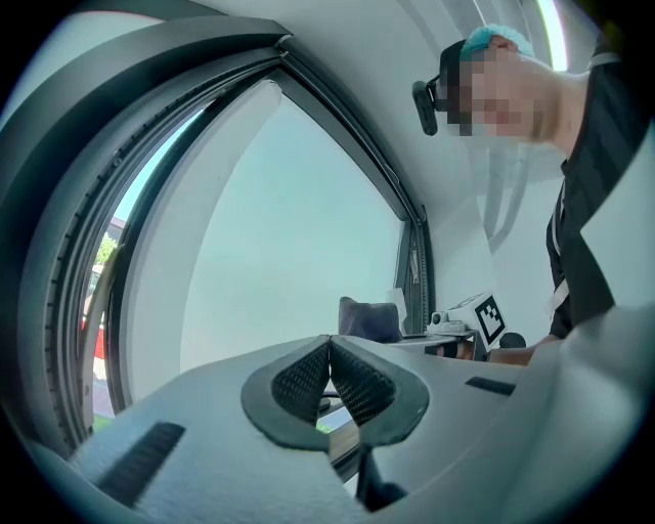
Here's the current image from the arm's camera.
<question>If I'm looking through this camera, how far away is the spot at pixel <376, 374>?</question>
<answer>6.3cm</answer>
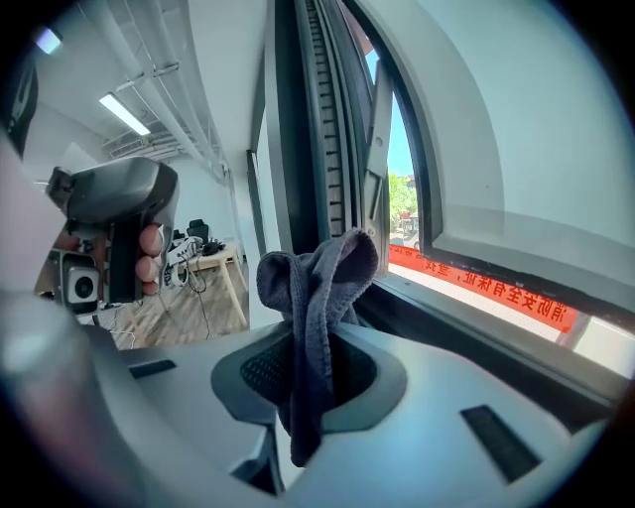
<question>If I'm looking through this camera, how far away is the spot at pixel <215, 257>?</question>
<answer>111.8cm</answer>
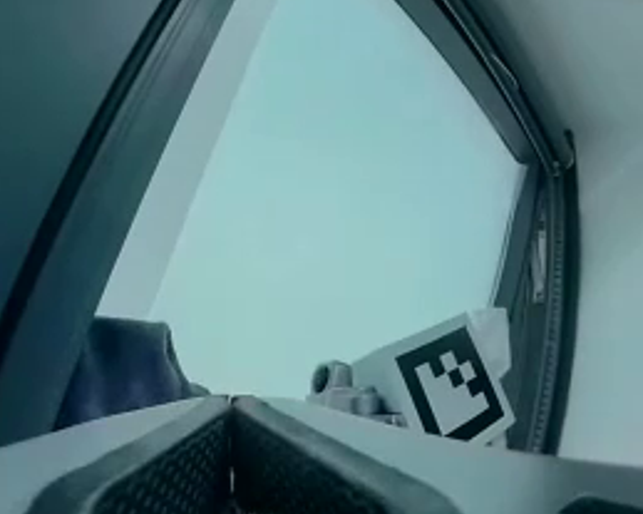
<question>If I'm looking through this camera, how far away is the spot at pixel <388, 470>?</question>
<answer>7.5cm</answer>
